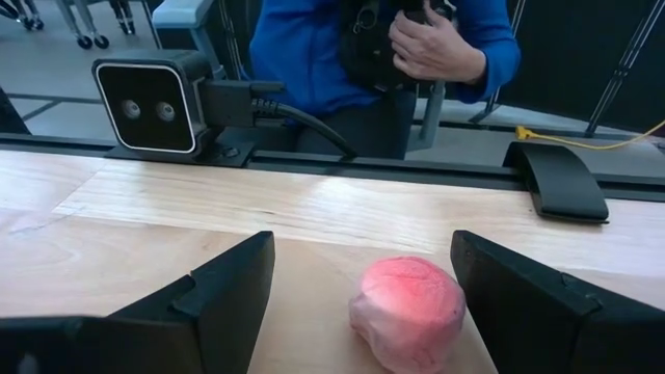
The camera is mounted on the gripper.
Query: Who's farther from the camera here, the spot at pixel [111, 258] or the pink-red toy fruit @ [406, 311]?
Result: The spot at pixel [111, 258].
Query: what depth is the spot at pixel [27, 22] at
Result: Around 364.0 cm.
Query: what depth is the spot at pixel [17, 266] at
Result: Around 12.5 cm.
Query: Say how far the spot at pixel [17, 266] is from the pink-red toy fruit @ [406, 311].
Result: Around 14.4 cm.
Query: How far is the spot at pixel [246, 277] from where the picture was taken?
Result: Around 8.1 cm.
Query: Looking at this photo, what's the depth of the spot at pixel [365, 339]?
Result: Around 10.0 cm.
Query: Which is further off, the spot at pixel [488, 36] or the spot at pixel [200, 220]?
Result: The spot at pixel [488, 36].
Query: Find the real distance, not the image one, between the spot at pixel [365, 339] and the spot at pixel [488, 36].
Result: Around 56.8 cm.
